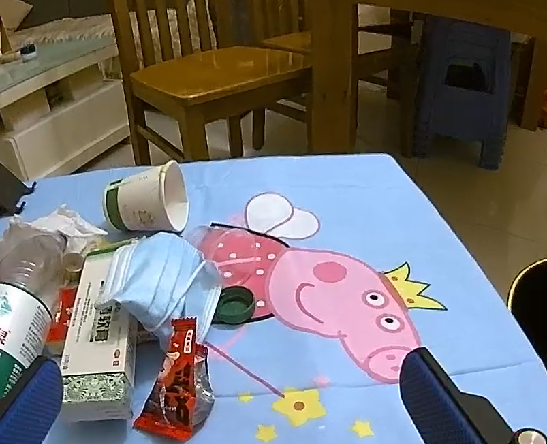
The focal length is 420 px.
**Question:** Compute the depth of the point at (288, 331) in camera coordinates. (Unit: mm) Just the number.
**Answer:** 306

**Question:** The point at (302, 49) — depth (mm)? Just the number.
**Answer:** 1182

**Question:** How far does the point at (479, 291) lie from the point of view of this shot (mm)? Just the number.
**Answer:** 339

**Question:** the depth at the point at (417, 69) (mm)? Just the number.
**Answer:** 1416

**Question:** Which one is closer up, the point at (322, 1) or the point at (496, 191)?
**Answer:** point at (322, 1)

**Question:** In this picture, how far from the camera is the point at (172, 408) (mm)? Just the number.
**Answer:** 226

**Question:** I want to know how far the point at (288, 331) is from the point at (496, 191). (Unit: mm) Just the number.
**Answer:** 1343

